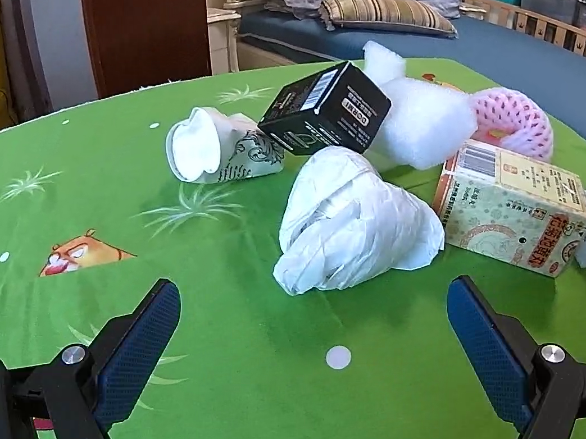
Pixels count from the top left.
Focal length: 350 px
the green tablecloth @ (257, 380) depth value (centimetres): 13.8
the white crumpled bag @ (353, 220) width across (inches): 2.8
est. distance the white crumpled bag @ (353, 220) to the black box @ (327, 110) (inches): 2.4
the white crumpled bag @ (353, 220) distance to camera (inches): 6.0
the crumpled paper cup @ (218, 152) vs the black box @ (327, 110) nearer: black box
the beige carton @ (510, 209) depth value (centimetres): 17.4
